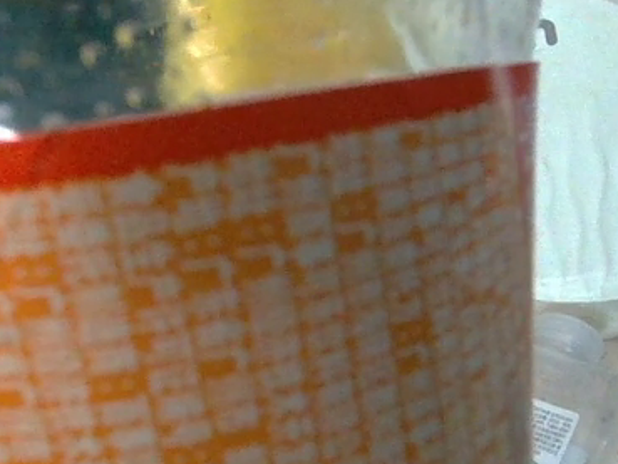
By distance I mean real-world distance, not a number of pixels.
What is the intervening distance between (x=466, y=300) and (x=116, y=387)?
0.030 meters

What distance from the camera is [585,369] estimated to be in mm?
341

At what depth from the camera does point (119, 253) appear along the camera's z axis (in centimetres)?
4.7

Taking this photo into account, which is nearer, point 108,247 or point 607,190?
point 108,247

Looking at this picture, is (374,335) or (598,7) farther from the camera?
(598,7)

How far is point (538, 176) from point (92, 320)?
0.261 m

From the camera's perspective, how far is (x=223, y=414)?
48 mm

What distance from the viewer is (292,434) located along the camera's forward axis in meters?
0.050

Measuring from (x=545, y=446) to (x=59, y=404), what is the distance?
308mm

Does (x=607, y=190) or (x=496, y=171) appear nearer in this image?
(x=496, y=171)

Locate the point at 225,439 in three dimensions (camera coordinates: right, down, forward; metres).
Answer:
(-0.006, 0.016, 0.049)

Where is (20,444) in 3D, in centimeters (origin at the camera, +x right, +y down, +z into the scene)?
(-2.1, 1.6, 4.7)

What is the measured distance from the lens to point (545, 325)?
367 millimetres

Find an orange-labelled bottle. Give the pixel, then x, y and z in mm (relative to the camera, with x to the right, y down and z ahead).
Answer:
[181, 355], at (-9, 9, 48)

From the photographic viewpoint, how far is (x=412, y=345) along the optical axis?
0.177 feet

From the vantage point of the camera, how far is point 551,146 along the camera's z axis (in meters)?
0.263

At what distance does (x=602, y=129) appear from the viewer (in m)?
0.253
